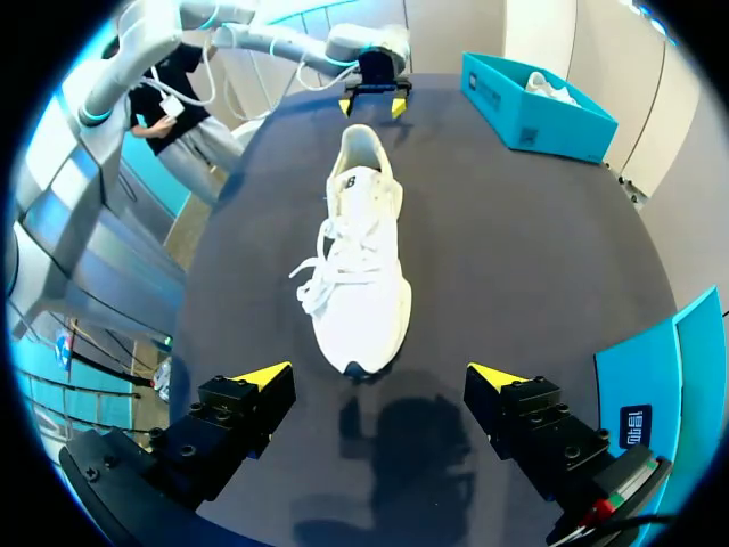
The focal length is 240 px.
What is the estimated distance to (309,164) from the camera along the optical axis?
0.423 m

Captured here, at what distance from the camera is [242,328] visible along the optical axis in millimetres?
288

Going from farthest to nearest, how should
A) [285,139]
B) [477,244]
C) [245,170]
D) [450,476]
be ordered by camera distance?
[285,139], [245,170], [477,244], [450,476]

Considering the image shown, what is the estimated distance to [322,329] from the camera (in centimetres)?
21.6

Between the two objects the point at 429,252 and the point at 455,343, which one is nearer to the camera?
the point at 455,343

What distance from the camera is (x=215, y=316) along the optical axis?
302 millimetres

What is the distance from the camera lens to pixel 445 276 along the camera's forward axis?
0.287 m

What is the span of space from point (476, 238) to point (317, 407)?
292 millimetres

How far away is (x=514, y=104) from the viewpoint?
0.306 m

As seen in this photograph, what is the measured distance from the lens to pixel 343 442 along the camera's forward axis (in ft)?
0.708

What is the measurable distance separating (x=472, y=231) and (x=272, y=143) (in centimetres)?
53.2

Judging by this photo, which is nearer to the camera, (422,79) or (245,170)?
(245,170)

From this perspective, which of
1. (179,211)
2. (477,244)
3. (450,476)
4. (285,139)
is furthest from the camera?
(179,211)

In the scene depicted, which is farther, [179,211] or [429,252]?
[179,211]

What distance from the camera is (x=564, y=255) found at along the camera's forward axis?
0.276m

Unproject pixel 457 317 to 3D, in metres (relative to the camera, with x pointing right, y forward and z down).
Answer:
(0.088, 0.263, 0.042)

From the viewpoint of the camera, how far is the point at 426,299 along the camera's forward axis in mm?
278

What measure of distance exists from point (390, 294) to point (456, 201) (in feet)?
0.675

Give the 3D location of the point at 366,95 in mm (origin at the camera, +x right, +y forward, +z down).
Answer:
(-43, 571, -564)

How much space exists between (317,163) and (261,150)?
216 mm

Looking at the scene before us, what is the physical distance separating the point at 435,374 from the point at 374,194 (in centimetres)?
21.0

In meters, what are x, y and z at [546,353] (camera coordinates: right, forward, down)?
(0.197, 0.227, 0.087)

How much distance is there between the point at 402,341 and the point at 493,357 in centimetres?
10.6
